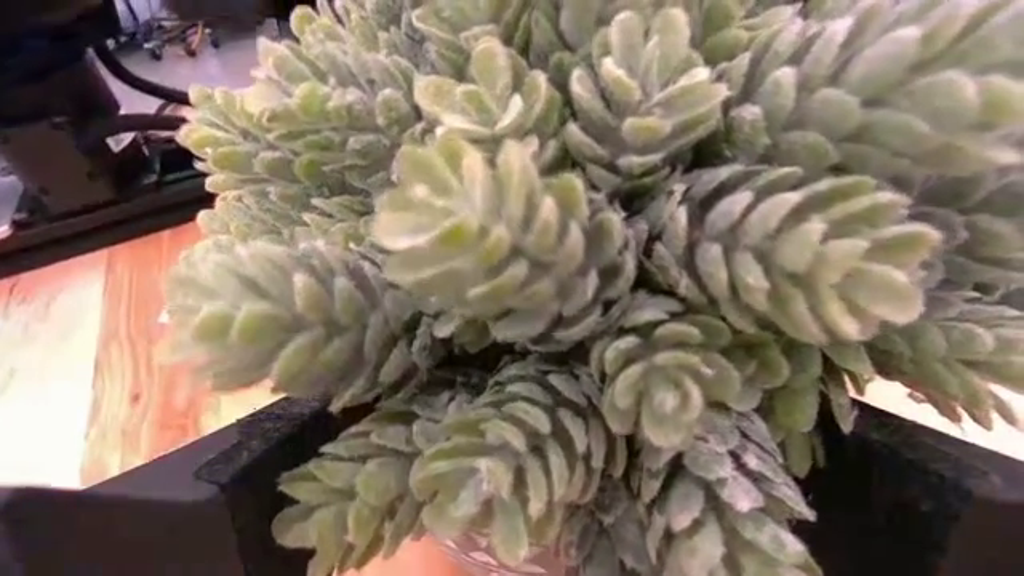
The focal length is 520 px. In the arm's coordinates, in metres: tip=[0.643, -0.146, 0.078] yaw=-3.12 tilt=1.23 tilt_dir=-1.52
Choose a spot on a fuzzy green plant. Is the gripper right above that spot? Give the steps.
Fuzzy green plant: at (599, 223)
Spot straight below the gripper: (564, 383)
Offset right in the image ≈ 0.005 m
Offset up in the image ≈ -0.019 m, ignoring height (the point only appears above the landing spot because of the viewpoint)
Image right, in the arm's axes = (cos(yaw), sin(yaw)) = (cos(-3.12), sin(-3.12)) = (-1.000, -0.022)
Image up, in the arm's axes = (-sin(yaw), cos(yaw)) = (0.022, -1.000)
Move = offset right × image right + offset up × image up = 0.005 × (-1.000, -0.022) + (-0.019) × (0.022, -1.000) = (-0.005, 0.019) m
New position = tip + move = (0.643, -0.146) + (-0.005, 0.019) = (0.638, -0.127) m
Distance to move = √((-0.005)² + 0.019²) = 0.01965 m
Lined up (within 0.02 m)? 0.01965 < 0.02, so yes
